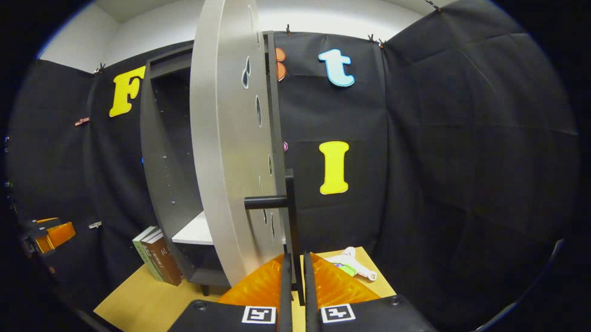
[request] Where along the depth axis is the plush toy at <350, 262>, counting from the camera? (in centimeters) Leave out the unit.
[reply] 63.1
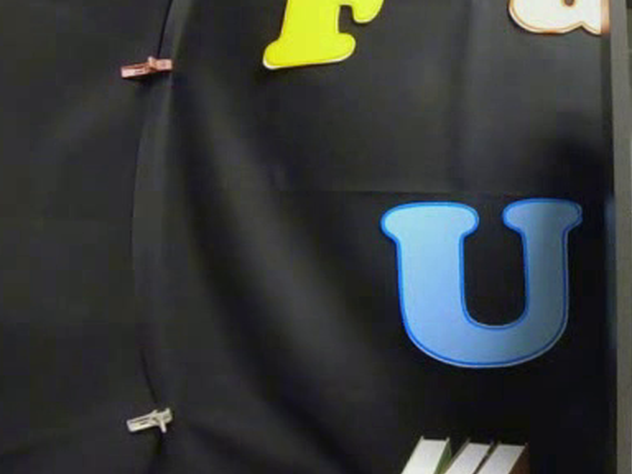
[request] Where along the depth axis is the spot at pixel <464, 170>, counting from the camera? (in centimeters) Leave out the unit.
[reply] 86.2
